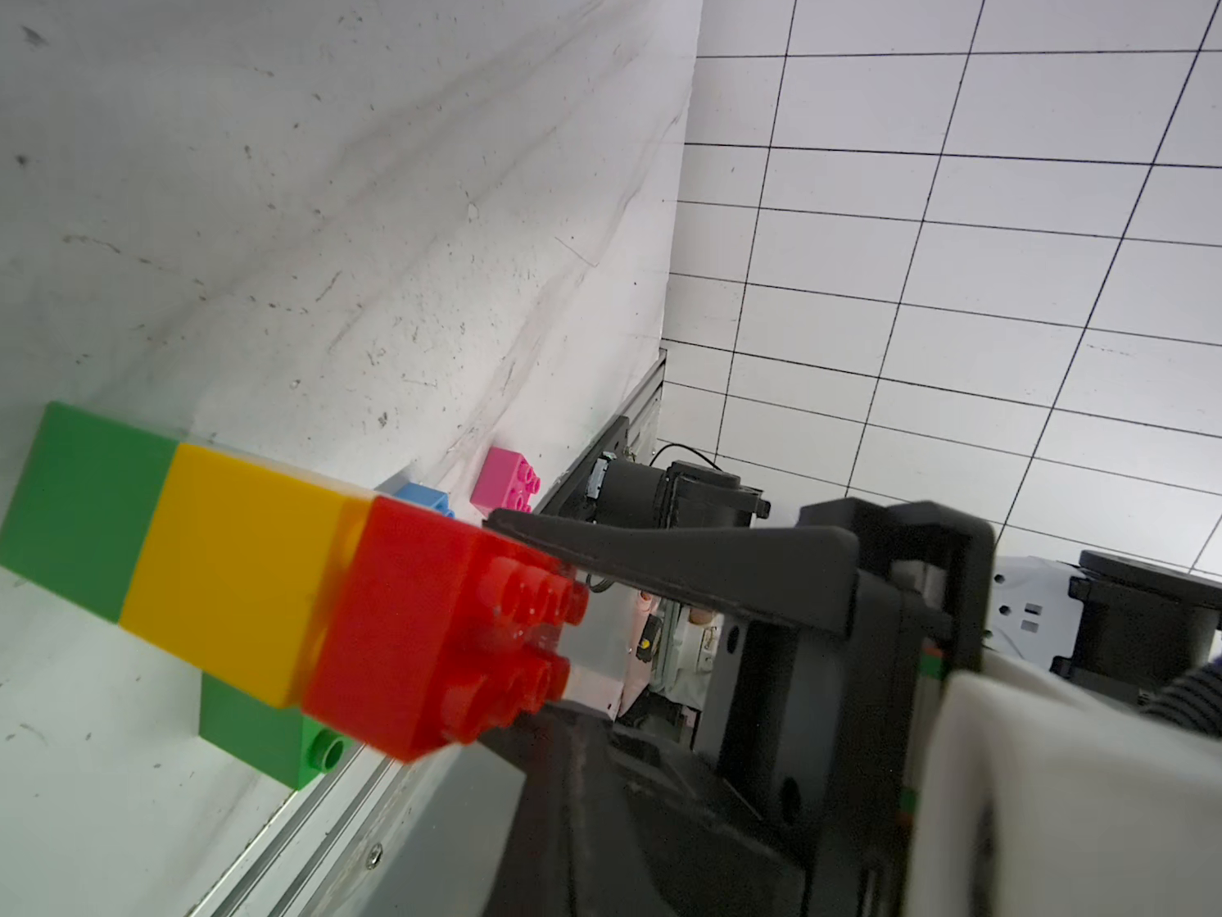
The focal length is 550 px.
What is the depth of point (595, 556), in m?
0.121
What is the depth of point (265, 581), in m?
0.089
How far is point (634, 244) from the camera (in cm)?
51.0
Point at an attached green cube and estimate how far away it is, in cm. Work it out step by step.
Pixel: (278, 741)
Edges: (200, 696), (331, 769)
Apparent size = sqrt((331 - 200)**2 + (769 - 696)**2) = 150 px
True size ~ 4.4 cm
Depth = focal length * true size / apparent size = 550 * 4.4 / 150 = 16.1 cm
